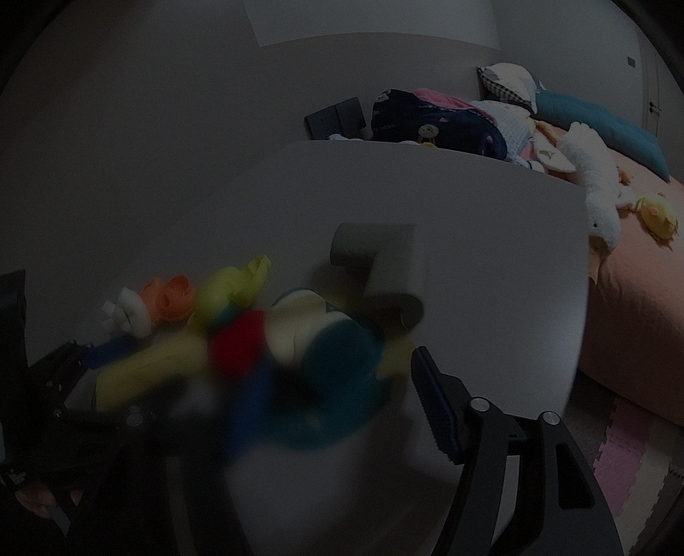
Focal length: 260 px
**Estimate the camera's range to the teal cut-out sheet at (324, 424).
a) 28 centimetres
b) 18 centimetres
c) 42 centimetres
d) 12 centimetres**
d) 12 centimetres

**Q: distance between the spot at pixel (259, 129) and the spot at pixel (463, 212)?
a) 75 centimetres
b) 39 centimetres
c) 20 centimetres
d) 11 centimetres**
b) 39 centimetres

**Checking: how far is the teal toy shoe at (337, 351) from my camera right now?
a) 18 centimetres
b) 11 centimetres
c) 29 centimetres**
b) 11 centimetres

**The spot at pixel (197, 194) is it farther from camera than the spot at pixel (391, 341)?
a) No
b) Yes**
b) Yes

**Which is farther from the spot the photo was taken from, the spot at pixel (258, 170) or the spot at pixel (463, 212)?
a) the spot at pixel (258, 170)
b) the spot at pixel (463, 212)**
a) the spot at pixel (258, 170)

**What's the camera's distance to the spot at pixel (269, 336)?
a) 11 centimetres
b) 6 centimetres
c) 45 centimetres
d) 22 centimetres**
a) 11 centimetres

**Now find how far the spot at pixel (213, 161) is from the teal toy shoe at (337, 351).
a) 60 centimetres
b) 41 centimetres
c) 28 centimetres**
b) 41 centimetres

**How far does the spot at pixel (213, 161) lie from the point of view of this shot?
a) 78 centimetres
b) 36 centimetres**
b) 36 centimetres

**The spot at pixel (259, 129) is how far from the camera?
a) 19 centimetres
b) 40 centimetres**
b) 40 centimetres

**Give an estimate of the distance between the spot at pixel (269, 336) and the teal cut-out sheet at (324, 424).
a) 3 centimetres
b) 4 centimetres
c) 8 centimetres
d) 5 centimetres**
d) 5 centimetres

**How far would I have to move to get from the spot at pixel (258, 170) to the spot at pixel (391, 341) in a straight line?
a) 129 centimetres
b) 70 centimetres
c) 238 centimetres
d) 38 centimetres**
d) 38 centimetres

